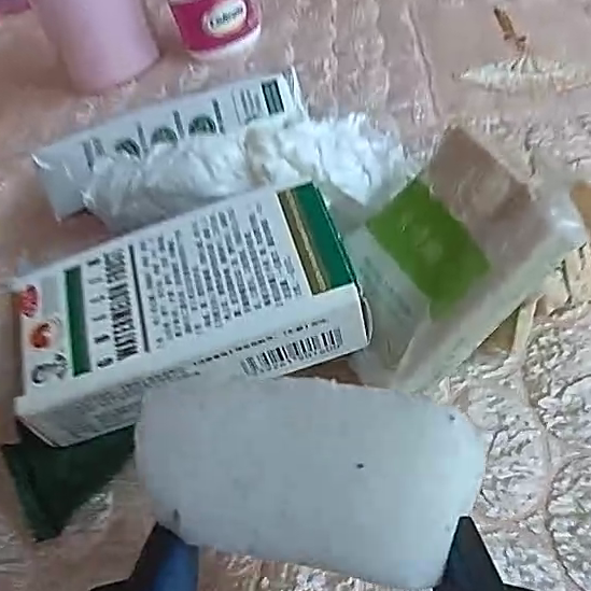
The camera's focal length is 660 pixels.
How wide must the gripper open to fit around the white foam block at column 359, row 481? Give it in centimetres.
2.9
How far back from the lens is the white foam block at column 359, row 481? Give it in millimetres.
95
